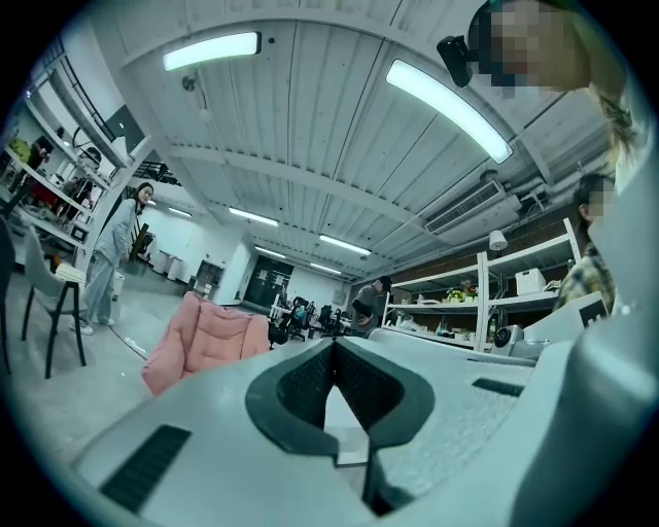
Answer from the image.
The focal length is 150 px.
Measure point column 402, row 176 to the armchair @ column 201, row 345, straight line. Measure in feet. Round it.
Somewhere around 9 ft.

Distance from camera: which is greater, the armchair @ column 201, row 345 or point column 442, row 207?
Point column 442, row 207, I'd say.

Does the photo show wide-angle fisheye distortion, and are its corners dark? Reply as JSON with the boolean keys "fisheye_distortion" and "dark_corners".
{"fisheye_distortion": true, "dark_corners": true}

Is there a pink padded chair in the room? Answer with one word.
Yes

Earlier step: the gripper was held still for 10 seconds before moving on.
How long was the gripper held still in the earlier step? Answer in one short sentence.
The gripper was held still for 10 seconds.

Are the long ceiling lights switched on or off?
Switched on

